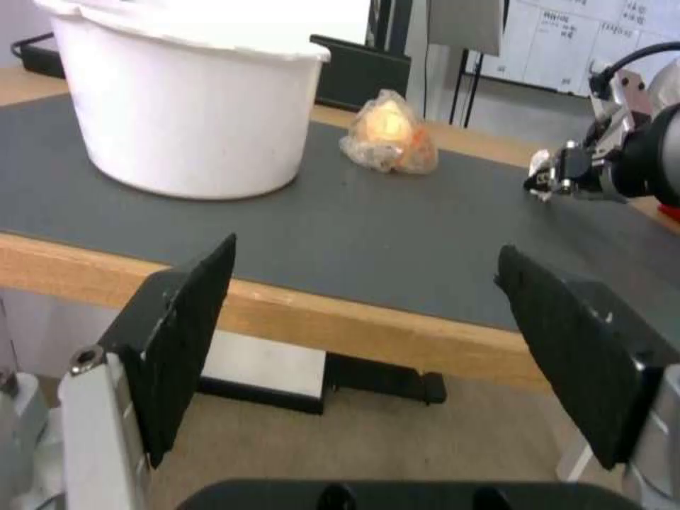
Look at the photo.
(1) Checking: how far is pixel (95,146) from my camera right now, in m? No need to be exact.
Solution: 0.26 m.
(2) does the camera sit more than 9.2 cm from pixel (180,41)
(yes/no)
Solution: Yes.
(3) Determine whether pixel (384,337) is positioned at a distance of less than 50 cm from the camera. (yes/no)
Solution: Yes.
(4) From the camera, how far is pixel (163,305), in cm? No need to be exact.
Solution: 9 cm.
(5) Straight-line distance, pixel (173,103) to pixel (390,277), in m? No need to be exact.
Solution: 0.17 m.
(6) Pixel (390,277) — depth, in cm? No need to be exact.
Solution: 24 cm.
